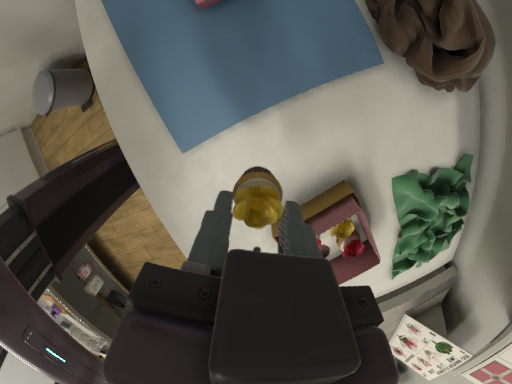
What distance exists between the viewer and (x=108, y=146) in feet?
1.833

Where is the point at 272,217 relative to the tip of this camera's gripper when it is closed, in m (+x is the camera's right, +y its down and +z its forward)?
(0.012, 0.005, 0.001)

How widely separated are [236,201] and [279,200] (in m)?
0.035

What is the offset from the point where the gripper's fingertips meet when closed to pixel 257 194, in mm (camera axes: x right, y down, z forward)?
(0, -13, 1)

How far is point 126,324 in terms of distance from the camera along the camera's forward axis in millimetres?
43

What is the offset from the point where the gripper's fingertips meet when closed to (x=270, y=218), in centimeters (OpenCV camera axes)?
(1.1, 0.6, 0.2)

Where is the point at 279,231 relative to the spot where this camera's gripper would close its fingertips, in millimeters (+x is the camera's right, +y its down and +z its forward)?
(17, 15, -4)

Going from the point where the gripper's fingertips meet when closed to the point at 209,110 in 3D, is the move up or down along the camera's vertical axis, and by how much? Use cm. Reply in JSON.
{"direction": "up", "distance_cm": 12.1}

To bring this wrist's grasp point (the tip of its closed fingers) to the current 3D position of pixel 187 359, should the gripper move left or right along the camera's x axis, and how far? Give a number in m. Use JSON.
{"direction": "left", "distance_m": 0.019}

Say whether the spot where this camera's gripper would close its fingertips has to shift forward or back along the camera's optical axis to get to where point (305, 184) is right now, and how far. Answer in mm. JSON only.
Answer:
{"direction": "forward", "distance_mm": 145}

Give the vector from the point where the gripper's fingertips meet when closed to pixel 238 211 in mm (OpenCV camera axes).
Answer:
(-14, 0, -3)

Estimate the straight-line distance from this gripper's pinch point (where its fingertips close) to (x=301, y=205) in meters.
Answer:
0.175

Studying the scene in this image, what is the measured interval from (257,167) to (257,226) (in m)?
0.056

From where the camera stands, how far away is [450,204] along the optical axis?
0.252m

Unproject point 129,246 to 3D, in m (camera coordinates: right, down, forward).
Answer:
(-1.072, 0.462, 1.458)

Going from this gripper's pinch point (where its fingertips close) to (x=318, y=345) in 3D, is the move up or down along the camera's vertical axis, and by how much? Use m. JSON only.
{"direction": "down", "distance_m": 0.016}

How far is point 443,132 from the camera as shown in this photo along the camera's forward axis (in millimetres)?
250

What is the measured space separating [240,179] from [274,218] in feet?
0.137

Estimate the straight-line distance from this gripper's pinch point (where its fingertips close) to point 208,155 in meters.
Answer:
0.159

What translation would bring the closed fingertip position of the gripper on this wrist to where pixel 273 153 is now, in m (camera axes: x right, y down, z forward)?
(0.024, -0.069, 0.124)
